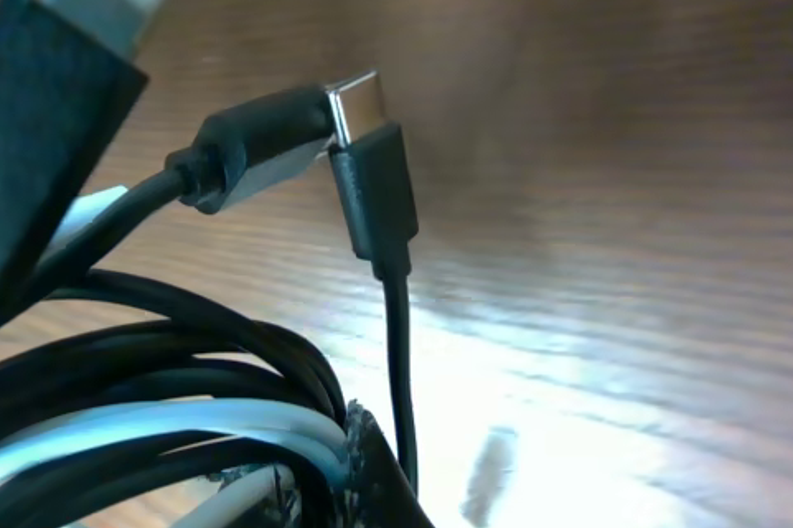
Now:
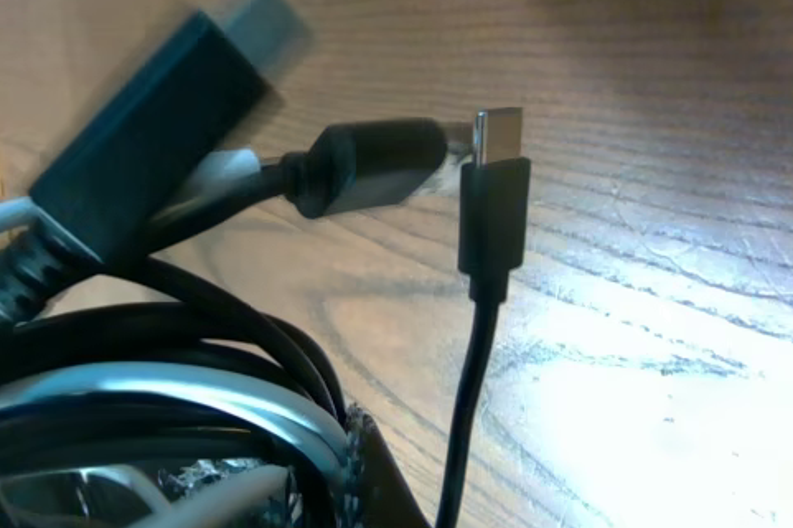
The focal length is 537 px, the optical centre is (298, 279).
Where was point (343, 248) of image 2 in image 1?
hidden
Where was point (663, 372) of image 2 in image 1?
hidden
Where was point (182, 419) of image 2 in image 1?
moved
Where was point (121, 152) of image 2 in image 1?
moved
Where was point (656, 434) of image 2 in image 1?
hidden
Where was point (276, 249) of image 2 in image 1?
hidden
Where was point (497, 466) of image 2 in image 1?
out of view
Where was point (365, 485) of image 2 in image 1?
on the gripper
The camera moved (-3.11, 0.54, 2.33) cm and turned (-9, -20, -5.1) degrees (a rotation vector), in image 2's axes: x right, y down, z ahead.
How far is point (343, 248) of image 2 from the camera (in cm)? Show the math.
Match in image 1: hidden, so can't triangulate
Estimated depth ≈ 25.9 cm
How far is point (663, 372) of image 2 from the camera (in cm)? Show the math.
Match in image 1: hidden, so can't triangulate
Estimated depth ≈ 16.1 cm
